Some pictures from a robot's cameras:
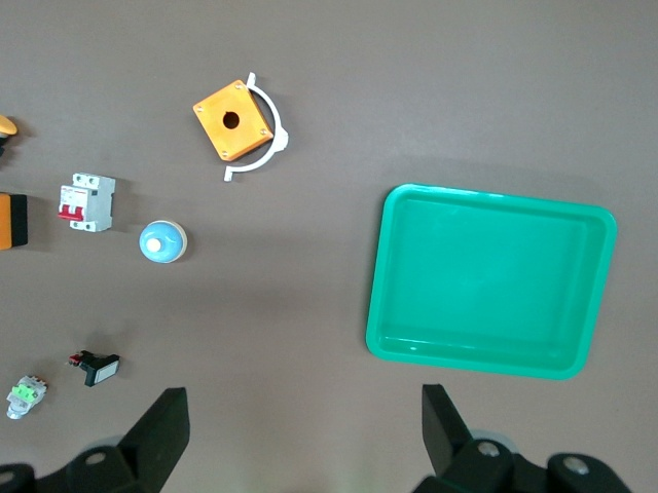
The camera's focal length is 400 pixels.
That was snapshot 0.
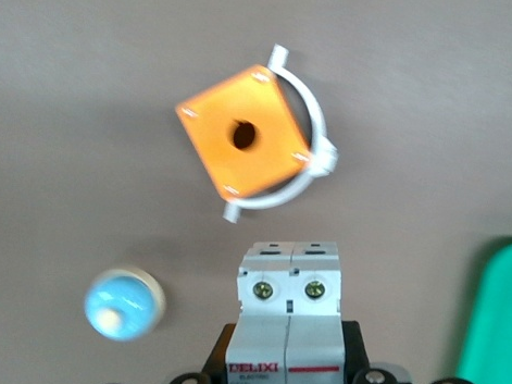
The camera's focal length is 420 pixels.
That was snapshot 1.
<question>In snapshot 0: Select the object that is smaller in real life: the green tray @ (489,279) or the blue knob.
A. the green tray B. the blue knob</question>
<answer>B</answer>
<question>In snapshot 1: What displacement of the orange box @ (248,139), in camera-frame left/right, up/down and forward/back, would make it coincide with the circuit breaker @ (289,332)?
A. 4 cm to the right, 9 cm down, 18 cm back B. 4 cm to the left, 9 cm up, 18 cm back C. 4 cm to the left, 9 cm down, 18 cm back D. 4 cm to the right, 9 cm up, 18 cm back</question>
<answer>A</answer>
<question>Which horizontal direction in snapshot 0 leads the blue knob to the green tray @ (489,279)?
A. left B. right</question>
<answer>B</answer>
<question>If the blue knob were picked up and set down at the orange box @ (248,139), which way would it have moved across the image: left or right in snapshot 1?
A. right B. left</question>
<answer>A</answer>
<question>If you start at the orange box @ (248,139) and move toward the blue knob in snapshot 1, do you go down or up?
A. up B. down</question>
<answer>B</answer>
